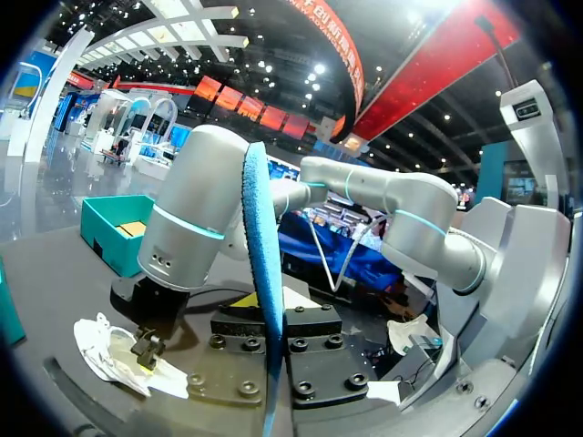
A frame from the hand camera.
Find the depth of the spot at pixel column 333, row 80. Its depth is about 4.05 m.
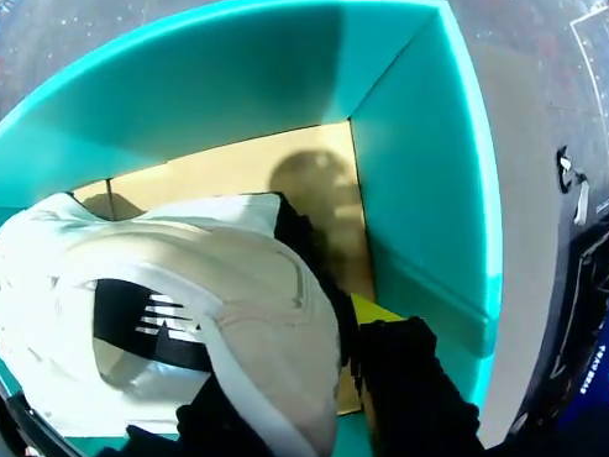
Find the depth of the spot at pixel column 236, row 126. Its depth is about 0.15 m.
